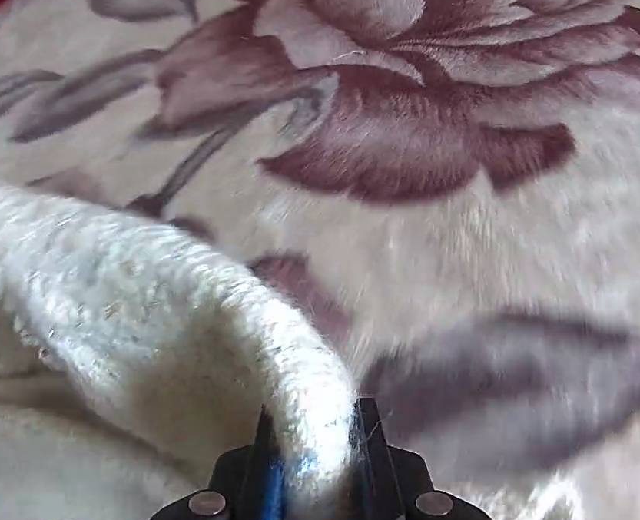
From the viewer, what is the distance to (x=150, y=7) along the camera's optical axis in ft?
1.62

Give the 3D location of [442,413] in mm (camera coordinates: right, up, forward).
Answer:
(75, -92, 270)

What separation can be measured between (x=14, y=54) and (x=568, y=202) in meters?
0.71

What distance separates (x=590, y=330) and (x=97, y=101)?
494 millimetres

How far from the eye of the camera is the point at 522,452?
251 mm

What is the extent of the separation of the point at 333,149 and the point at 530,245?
162mm

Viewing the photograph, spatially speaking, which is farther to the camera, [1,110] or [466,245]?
[1,110]

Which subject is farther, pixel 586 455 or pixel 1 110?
pixel 1 110

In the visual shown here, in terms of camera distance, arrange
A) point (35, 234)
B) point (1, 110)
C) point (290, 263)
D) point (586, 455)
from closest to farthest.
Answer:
point (35, 234) < point (586, 455) < point (290, 263) < point (1, 110)

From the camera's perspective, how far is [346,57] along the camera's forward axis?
15.42 inches

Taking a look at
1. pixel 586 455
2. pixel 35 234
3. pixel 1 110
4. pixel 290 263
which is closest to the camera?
pixel 35 234

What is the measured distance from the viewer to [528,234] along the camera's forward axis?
296 mm

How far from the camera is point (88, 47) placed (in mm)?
490

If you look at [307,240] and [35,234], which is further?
[307,240]

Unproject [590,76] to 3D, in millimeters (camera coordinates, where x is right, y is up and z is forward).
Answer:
(224, 156, 328)

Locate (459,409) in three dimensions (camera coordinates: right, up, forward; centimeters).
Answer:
(8.5, -8.9, 26.9)

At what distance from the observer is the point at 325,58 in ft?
1.30

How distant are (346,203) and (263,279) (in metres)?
0.08

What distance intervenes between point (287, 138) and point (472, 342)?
21.0 cm

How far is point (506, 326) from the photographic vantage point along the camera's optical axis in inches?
10.99

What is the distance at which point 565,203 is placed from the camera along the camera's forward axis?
29.7 cm

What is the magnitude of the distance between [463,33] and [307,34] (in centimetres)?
14.4

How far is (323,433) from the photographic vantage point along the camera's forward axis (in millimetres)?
110
